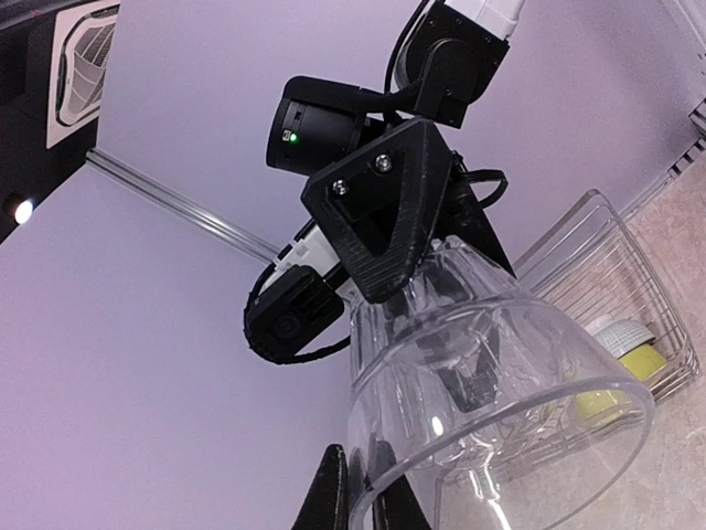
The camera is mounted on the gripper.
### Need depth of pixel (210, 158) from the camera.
Roughly 0.707 m.

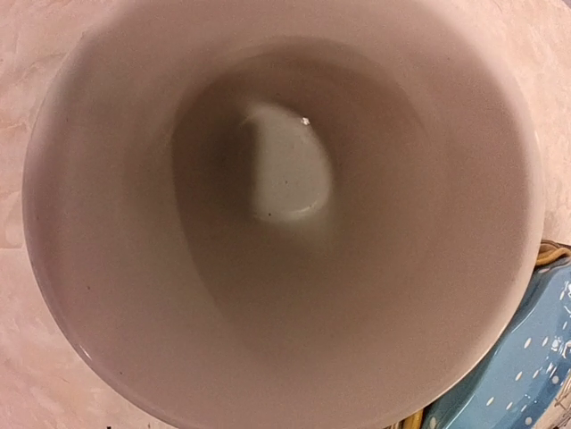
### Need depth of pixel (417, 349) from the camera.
Roughly 0.063 m.

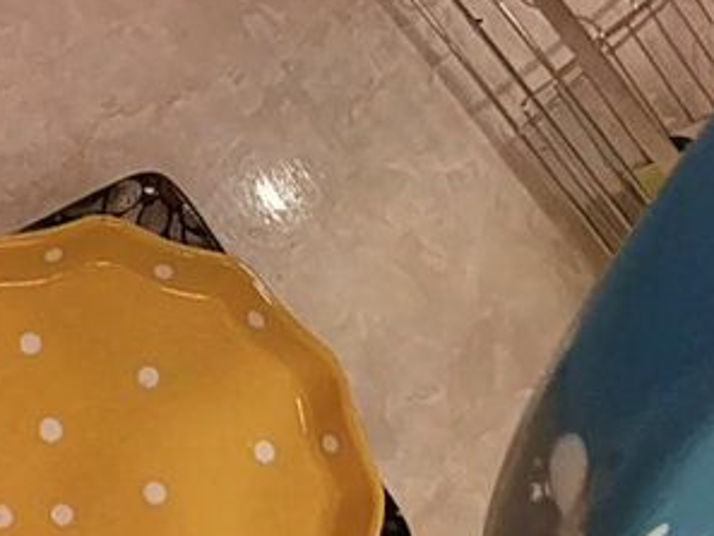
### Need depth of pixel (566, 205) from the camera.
Roughly 0.459 m.

